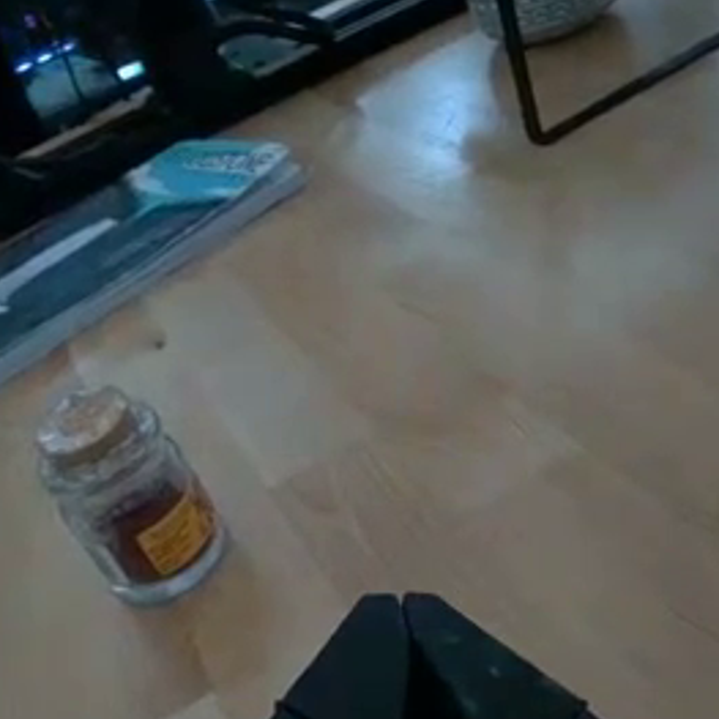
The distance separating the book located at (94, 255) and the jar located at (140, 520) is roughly 272 millimeters.
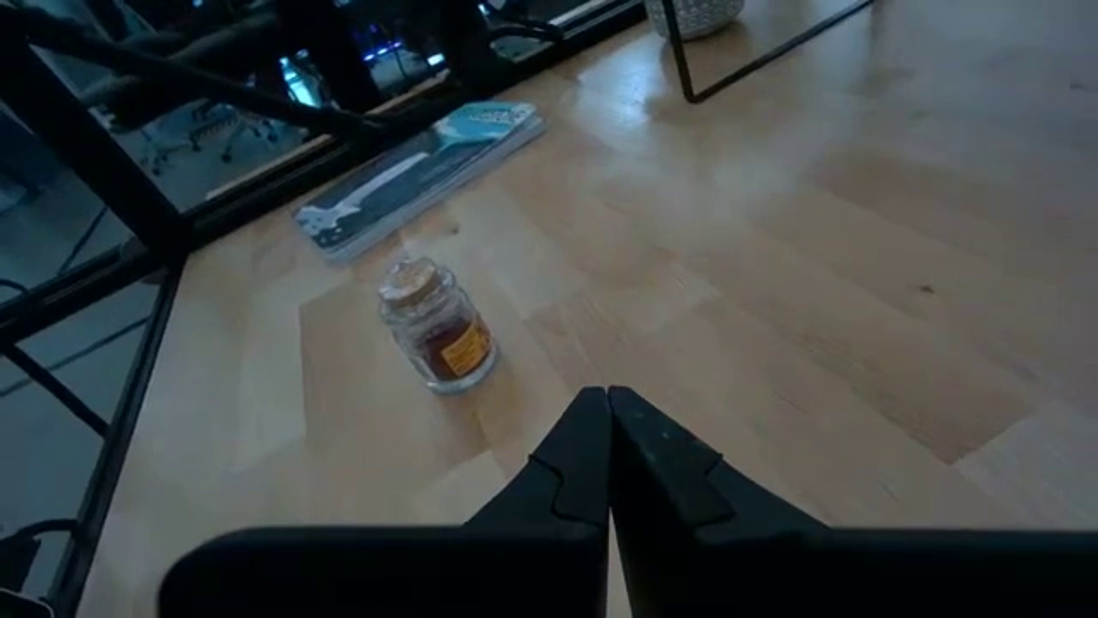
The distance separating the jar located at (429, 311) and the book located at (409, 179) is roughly 265 millimeters.
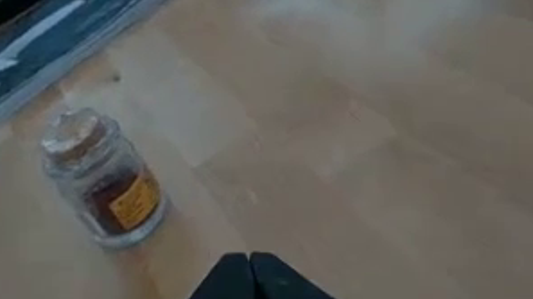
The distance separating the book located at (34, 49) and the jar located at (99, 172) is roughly 261 millimeters.
